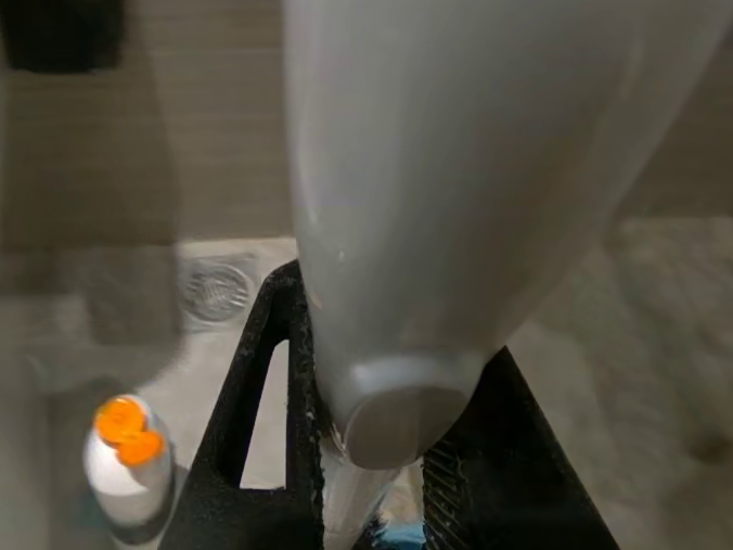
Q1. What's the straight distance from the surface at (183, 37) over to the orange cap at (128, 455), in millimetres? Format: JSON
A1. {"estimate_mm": 372}

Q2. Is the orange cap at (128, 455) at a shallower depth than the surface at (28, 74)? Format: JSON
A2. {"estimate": true}

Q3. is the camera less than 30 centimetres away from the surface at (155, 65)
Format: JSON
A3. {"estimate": false}

